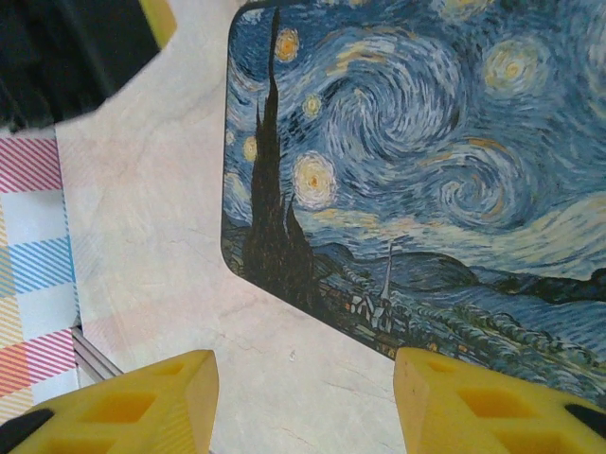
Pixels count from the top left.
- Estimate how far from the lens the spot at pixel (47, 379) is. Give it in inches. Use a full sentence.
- The estimated depth of the spot at pixel (47, 379) from the camera is 27 inches.
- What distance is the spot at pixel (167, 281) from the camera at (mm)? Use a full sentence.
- Along the camera's viewing axis, the spot at pixel (167, 281) is 410 millimetres out.
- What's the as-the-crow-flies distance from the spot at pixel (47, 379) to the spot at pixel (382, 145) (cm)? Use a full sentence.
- A straight line from the spot at pixel (47, 379) to the spot at pixel (382, 145) would be 81 centimetres long.
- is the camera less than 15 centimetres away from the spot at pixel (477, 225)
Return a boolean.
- True
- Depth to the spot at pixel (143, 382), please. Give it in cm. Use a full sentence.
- The depth of the spot at pixel (143, 382) is 7 centimetres.
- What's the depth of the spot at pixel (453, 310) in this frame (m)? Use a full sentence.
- From the lens, the spot at pixel (453, 310) is about 0.12 metres away.
